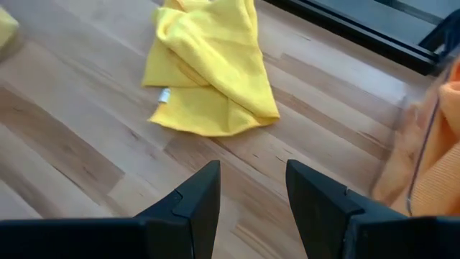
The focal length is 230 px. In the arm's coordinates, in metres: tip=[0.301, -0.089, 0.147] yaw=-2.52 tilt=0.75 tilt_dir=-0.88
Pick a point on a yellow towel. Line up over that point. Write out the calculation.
Yellow towel: pixel (205, 62)
Going straight down, the gripper lands at: (253, 201)
Error right in the picture ≈ -0.054 m
Error up in the picture ≈ 0.159 m
Picture right, in the arm's axes = (cos(yaw), sin(yaw)) = (cos(-2.52), sin(-2.52)) = (-0.813, -0.582)
Picture up, in the arm's axes = (-sin(yaw), cos(yaw)) = (0.582, -0.813)
Move = error right · picture right + error up · picture up = -0.054 · (-0.813, -0.582) + 0.159 · (0.582, -0.813) = (0.136, -0.098) m
Goal = tip + move = (0.301, -0.089) + (0.136, -0.098) = (0.437, -0.187) m
Length of the move = √(0.136² + (-0.098)²) = 0.168 m
Lined up to begin with (within 0.02 m)? 0.168 ≥ 0.02, so no
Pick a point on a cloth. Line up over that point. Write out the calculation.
Cloth: pixel (435, 195)
Going straight down, the gripper lands at: (253, 201)
Error right in the picture ≈ 0.142 m
Error up in the picture ≈ -0.002 m
Picture right, in the arm's axes = (cos(yaw), sin(yaw)) = (cos(-2.52), sin(-2.52)) = (-0.813, -0.582)
Picture up, in the arm's axes = (-sin(yaw), cos(yaw)) = (0.582, -0.813)
Move = error right · picture right + error up · picture up = 0.142 · (-0.813, -0.582) + (-0.002) · (0.582, -0.813) = (-0.117, -0.081) m
Goal = tip + move = (0.301, -0.089) + (-0.117, -0.081) = (0.184, -0.170) m
Length of the move = √((-0.117)² + (-0.081)²) = 0.142 m
Lined up to begin with (within 0.02 m)? 0.142 ≥ 0.02, so no
